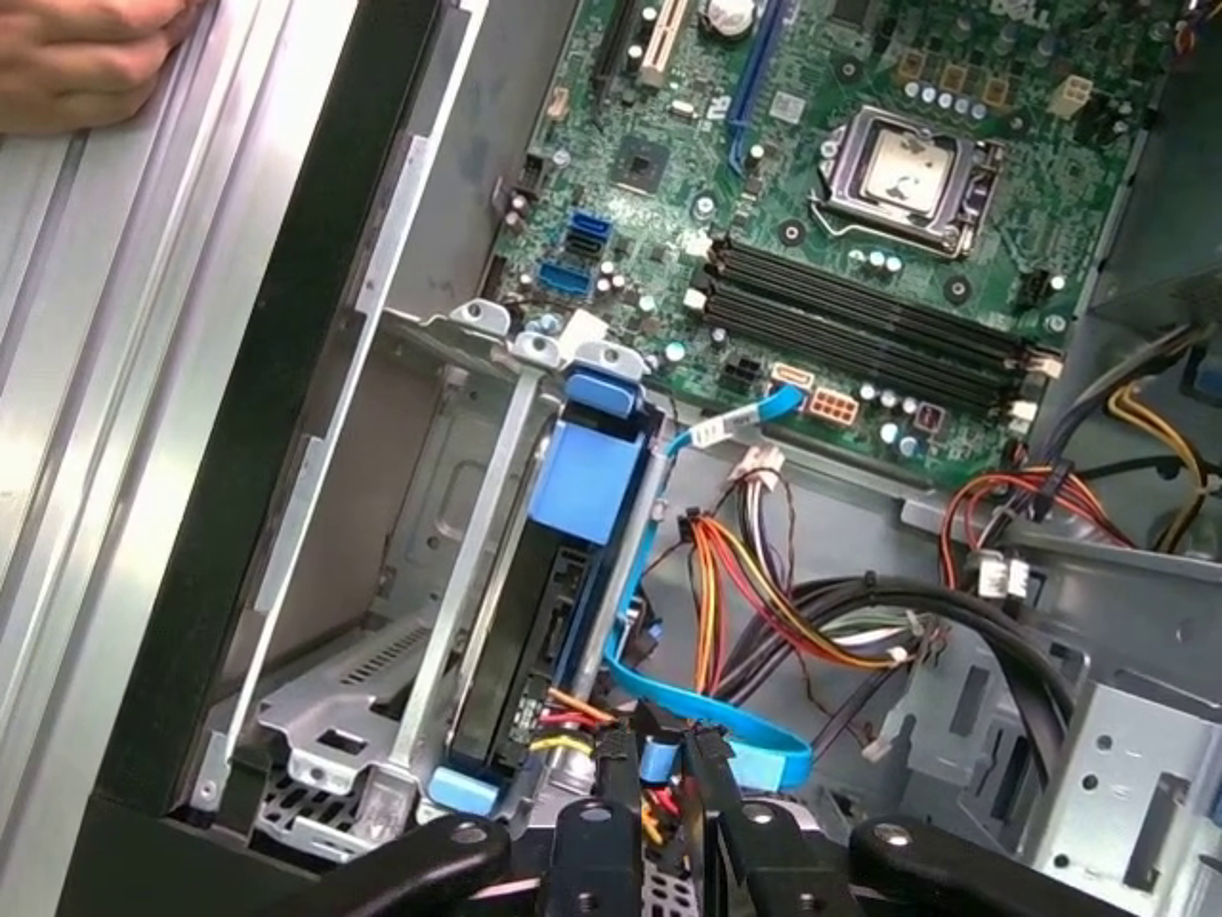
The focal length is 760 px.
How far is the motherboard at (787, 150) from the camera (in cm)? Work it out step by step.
True span: about 25.2 cm
Endpoints: (559, 70), (1099, 260)
Span in pixels = sqrt((1099 - 559)^2 + (260 - 70)^2) = 572 px
Depth = focal length * true span / span in pixels = 760 * 25.2 / 572 = 33.5 cm
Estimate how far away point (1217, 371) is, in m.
0.330
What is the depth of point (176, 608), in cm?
17.8
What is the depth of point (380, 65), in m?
0.177
